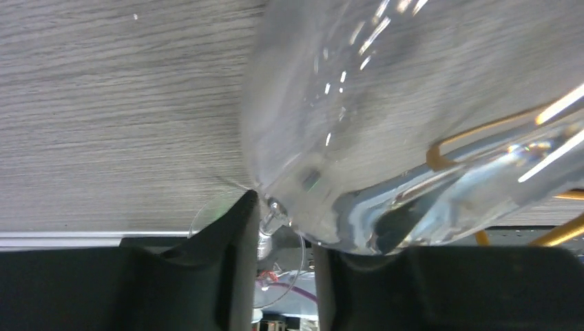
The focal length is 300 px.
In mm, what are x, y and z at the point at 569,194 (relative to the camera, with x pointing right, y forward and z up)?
(148, 158, -15)

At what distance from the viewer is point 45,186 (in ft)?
0.678

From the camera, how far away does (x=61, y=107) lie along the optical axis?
0.445 ft

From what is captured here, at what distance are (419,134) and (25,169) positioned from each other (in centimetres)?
23.4

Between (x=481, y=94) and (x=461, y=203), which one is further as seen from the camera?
(x=461, y=203)

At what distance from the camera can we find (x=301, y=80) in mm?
110

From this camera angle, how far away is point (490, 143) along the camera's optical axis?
0.130m

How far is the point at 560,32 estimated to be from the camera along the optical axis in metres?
0.089

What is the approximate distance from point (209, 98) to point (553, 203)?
0.202m

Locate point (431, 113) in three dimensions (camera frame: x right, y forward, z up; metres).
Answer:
(0.056, 0.119, 0.021)

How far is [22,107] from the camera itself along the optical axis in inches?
5.44

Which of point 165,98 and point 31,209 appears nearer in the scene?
point 165,98

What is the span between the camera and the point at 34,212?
0.822 feet

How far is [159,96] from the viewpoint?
12.6cm

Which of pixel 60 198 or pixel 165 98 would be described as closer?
pixel 165 98

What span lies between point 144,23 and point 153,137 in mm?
65

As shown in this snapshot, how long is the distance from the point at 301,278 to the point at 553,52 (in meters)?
0.317
